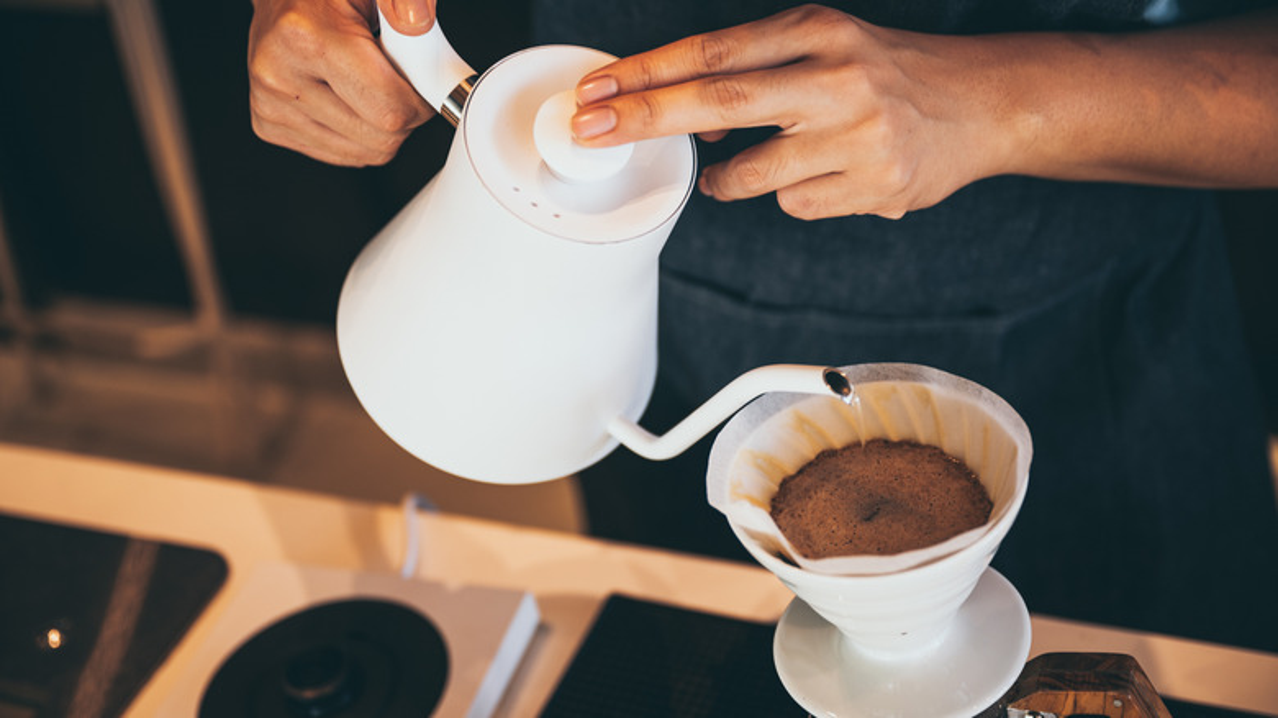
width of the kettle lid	8.9 cm
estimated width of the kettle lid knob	3.6 cm
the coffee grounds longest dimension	8.0 cm
